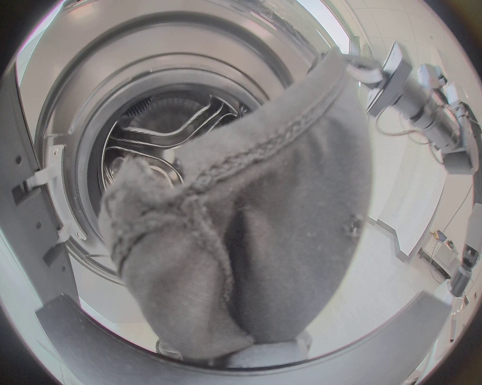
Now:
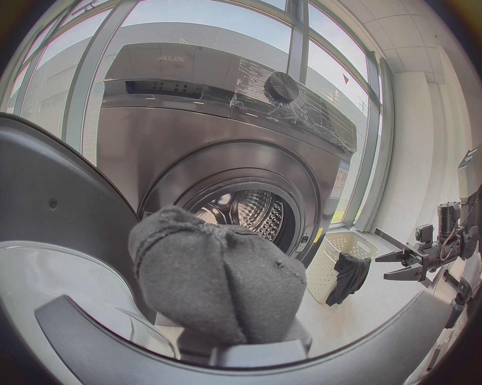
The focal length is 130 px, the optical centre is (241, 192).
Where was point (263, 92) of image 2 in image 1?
out of view
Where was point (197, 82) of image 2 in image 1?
out of view
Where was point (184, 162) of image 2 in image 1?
[103, 46]
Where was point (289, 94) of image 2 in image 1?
out of view
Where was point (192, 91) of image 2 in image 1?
out of view
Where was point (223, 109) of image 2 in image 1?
out of view
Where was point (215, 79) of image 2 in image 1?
out of view
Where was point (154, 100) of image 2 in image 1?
out of view
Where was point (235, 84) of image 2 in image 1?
out of view
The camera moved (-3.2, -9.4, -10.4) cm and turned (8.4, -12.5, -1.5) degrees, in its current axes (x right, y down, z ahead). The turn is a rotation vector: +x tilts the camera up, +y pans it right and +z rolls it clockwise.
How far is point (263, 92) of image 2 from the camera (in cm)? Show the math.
Same point in image 1: out of view, so can't triangulate
Estimated depth: about 17.8 cm
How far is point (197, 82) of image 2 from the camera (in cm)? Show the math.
Same point in image 1: out of view, so can't triangulate
Estimated depth: about 14.4 cm
